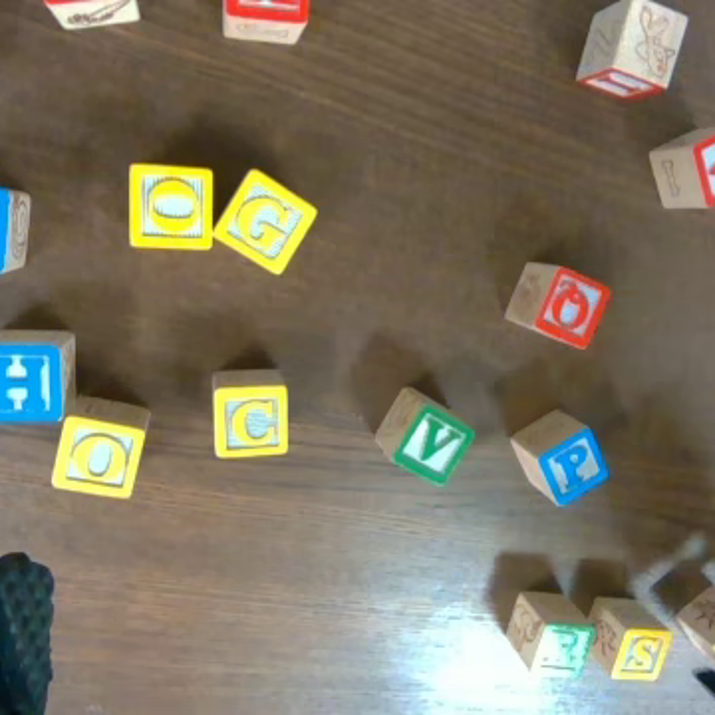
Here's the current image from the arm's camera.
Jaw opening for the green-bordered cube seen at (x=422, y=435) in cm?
3.9 centimeters

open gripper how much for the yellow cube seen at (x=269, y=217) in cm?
3.1 centimeters

